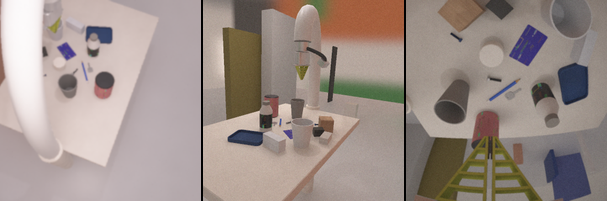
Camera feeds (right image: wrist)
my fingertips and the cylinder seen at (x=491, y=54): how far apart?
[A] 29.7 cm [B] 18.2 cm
[B] 18.2 cm
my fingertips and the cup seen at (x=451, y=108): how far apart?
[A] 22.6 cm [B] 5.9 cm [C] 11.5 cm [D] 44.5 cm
[A] 22.6 cm
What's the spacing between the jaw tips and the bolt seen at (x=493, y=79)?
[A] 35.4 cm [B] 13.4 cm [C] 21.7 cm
[C] 21.7 cm
